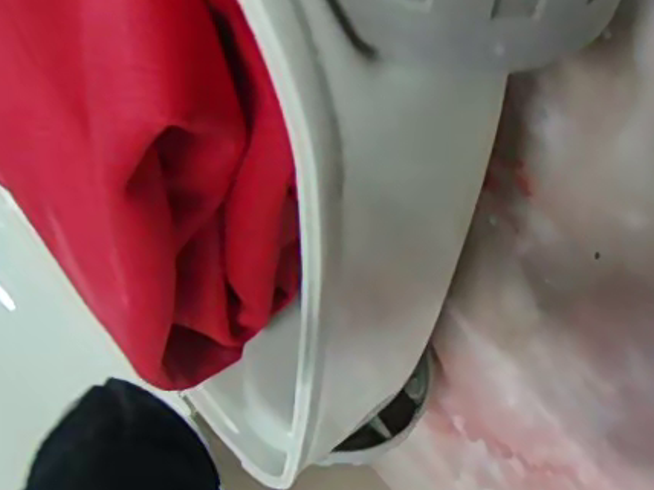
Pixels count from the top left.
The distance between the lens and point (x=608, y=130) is 16.1 cm.
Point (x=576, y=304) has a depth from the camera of 19.2 cm.
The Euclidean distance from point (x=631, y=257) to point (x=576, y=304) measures 2.5 cm.
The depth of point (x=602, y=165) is 16.7 cm.
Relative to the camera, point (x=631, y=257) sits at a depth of 17.0 cm.
